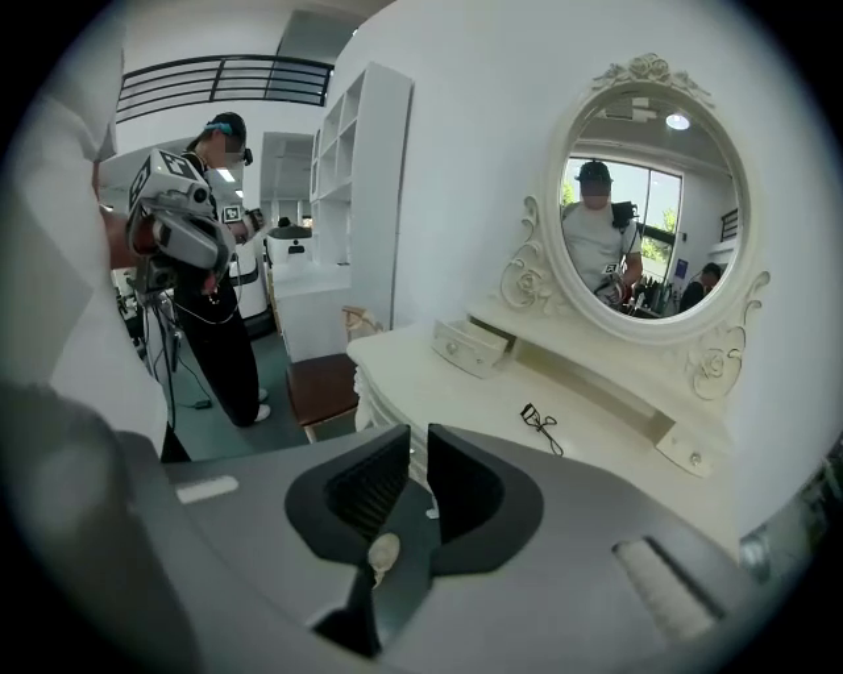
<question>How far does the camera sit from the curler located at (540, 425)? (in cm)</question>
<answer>approx. 32.8cm</answer>
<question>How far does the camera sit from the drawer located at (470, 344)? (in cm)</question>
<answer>approx. 44.8cm</answer>
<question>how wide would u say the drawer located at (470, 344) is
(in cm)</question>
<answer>approx. 18.5cm</answer>
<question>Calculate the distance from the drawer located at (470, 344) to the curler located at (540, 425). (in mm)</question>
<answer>approx. 226mm</answer>
